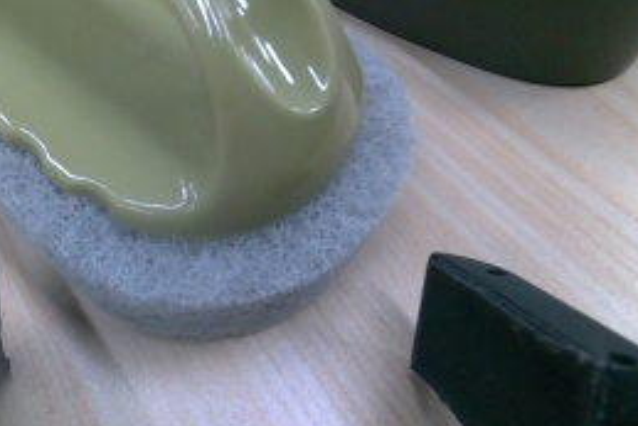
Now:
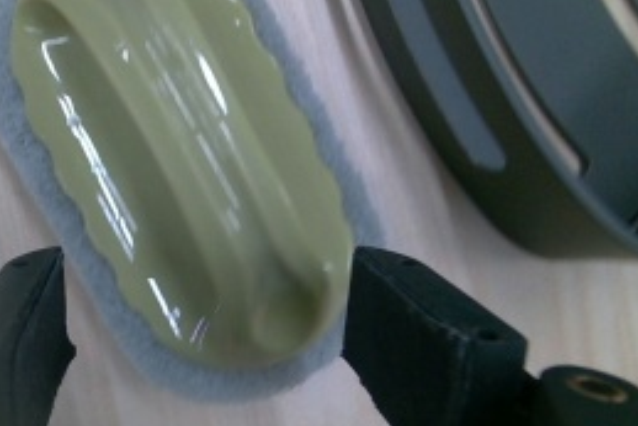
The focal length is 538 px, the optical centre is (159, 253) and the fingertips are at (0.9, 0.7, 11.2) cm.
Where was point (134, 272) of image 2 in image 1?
[65, 133]
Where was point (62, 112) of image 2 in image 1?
out of view
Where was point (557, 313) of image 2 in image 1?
out of view
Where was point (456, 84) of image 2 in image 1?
out of view
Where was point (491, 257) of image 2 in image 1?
[516, 101]
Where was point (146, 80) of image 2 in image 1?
out of view
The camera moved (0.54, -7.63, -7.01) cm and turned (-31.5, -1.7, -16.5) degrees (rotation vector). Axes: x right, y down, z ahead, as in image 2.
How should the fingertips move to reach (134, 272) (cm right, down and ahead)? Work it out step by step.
In image 1: (65, 133)
Lens distortion: small
With the camera's turn undone = (65, 133) rotated by (31.5, 1.7, 16.5) degrees = (155, -294)
Disparity in y = -294 − 272 = -566 px
Pixels from centre = -294 − 253 = -547 px
Depth = (focal length × move down − pixels from centre × move ahead) / disparity = (538 × (-7.63) − (-547) × (-7.01)) / (-566) = (-4104.94 − 3834.47) / (-566) = -7939.41 / (-566) = 14.0 cm
Right of the camera = (x − centre x) × depth / focal length = (134 − 159) × 14.0 / 538 = -0.7 cm
Down from the camera = (y − centre y) × depth / focal length = (272 − 253) × 14.0 / 538 = 0.5 cm
Offset = (right, down, depth) − fingertips = (-0.7, 0.5, 14.0) − (0.9, 0.7, 11.2) = (-1.6, -0.2, 2.8) cm
Would the fingertips close on that exact spot? no
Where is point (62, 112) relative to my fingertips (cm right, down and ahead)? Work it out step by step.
In image 1: out of view, so can't triangulate
Estimated depth ≈ 13.7 cm
Right of the camera = (x − centre x) × depth / focal length = (62 − 159) × 13.7 / 538 = -2.5 cm
Down from the camera = (y − centre y) × depth / focal length = (112 − 253) × 13.7 / 538 = -3.6 cm
Offset = (right, down, depth) − fingertips = (-2.5, -3.6, 13.7) − (0.9, 0.7, 11.2) = (-3.4, -4.3, 2.5) cm
Would the fingertips close on that exact spot? no
